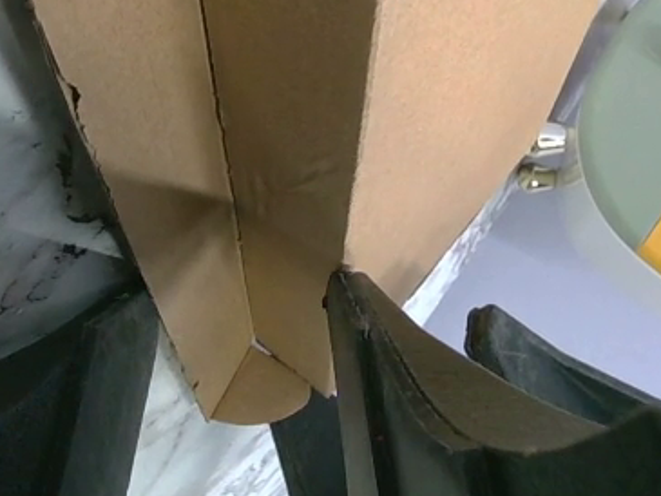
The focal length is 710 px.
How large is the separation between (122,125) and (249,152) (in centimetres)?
2.9

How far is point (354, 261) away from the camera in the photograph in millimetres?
145

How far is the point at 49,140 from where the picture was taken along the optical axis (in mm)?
97

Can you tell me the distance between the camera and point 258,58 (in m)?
0.102

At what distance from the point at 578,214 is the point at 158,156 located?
433 mm

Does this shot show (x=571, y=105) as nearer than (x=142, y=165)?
No

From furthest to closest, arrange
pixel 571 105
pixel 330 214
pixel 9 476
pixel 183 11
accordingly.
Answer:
pixel 571 105
pixel 330 214
pixel 183 11
pixel 9 476

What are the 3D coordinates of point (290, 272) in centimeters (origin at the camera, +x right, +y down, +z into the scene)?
(-0.9, 0.5, 15.9)

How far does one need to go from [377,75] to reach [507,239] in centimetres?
62.4

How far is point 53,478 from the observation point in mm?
81

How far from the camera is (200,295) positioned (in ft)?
0.529

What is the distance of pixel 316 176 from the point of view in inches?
4.65

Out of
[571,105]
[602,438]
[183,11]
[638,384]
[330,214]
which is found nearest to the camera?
[602,438]

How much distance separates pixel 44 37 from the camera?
80 mm

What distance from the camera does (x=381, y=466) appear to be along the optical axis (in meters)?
0.086

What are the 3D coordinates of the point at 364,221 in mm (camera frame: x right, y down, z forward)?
(6, -5, 133)

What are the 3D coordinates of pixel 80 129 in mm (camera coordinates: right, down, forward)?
(-35, -17, 96)

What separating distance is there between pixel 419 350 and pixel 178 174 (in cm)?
5.1

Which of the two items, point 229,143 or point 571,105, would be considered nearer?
point 229,143

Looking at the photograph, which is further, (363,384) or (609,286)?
(609,286)

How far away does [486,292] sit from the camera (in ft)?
2.298

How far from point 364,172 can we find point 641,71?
371 millimetres

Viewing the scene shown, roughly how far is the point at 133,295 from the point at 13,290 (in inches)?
0.86
